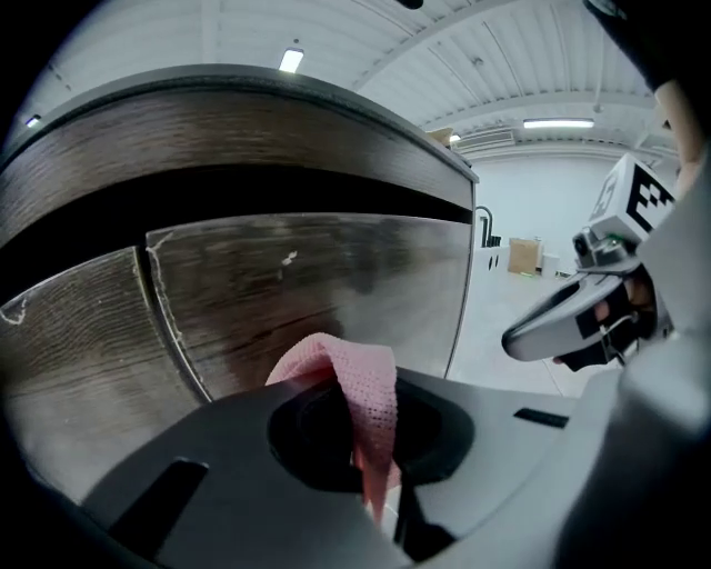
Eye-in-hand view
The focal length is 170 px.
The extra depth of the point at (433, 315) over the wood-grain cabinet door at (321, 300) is 0.113 metres.
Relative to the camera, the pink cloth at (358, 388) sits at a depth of 0.068 metres.
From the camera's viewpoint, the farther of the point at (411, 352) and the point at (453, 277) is the point at (453, 277).
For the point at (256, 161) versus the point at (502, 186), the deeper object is the point at (502, 186).
